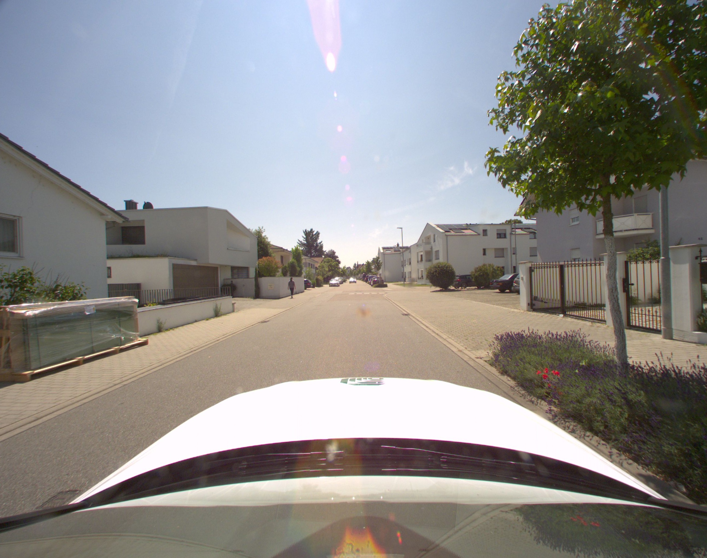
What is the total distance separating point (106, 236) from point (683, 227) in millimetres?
28290

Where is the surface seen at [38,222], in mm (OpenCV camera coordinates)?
(-10350, -1756, 8541)

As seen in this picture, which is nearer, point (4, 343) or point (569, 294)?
point (4, 343)

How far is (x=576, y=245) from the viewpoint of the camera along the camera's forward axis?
18994mm

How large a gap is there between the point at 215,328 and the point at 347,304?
7.56 meters

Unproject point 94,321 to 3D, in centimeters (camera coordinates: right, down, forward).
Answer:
(-560, 93, 561)

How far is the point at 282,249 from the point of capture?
38.1 meters

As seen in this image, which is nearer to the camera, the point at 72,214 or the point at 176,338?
the point at 176,338

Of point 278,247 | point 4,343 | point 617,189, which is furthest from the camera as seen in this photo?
point 278,247

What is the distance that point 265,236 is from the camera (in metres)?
31.2

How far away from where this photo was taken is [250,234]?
26638 mm

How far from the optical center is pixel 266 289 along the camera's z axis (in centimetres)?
2180

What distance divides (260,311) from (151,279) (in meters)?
7.91

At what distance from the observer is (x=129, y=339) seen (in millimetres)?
6463

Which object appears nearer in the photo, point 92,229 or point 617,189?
point 617,189

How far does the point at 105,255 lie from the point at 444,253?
3701 cm

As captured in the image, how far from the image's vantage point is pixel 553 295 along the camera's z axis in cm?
1016

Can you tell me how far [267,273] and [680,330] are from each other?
25.3 m

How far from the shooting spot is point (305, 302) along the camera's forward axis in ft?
59.7

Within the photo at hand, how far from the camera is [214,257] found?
1963 centimetres

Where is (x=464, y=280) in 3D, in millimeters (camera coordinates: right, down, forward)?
(10866, 271, 27078)

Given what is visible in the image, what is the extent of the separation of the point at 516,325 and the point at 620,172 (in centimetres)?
543

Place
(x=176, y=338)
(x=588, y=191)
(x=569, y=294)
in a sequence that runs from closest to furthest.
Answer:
(x=588, y=191)
(x=176, y=338)
(x=569, y=294)
